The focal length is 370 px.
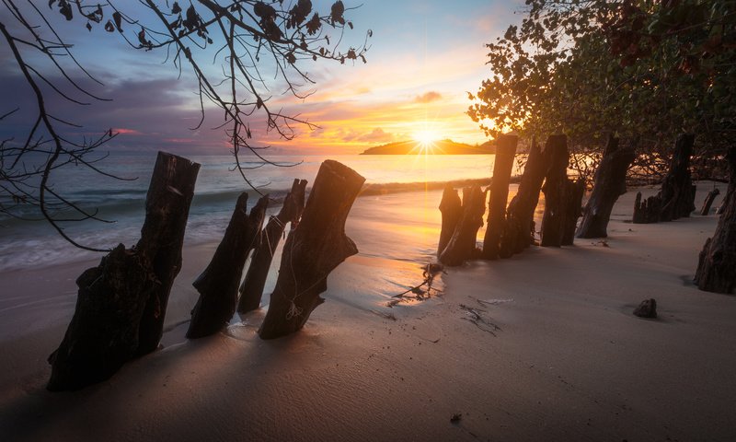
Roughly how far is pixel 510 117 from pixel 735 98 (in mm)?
5316

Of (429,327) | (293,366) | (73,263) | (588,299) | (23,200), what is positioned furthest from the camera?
(73,263)

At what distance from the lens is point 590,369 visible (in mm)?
3100

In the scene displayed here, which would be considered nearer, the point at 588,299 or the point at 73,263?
the point at 588,299

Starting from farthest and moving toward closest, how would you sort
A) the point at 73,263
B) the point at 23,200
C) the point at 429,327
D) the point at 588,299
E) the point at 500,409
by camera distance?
the point at 73,263
the point at 588,299
the point at 429,327
the point at 500,409
the point at 23,200

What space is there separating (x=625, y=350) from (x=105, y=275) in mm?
4459

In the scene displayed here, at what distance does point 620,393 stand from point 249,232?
3.58 m

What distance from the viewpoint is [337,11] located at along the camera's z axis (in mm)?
2105

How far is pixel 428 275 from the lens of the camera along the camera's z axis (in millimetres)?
6176

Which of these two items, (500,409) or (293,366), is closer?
(500,409)

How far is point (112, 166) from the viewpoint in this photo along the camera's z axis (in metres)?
62.2

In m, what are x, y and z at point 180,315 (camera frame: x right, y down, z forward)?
(-2.62, 1.32, 5.18)

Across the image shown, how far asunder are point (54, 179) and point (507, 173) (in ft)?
140

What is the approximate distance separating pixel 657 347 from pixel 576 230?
24.0 ft

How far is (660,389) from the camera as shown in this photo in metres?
2.83

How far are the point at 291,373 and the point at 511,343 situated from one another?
211 cm

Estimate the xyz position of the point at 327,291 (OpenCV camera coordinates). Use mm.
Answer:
(-606, 1066, 5602)

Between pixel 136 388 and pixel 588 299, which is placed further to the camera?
pixel 588 299

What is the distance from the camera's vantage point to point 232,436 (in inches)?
97.3

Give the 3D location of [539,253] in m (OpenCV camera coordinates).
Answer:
(3.45, 0.66, 7.44)

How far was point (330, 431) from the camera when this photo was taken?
2504mm

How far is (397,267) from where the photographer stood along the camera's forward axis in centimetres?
721

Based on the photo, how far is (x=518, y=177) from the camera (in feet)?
115
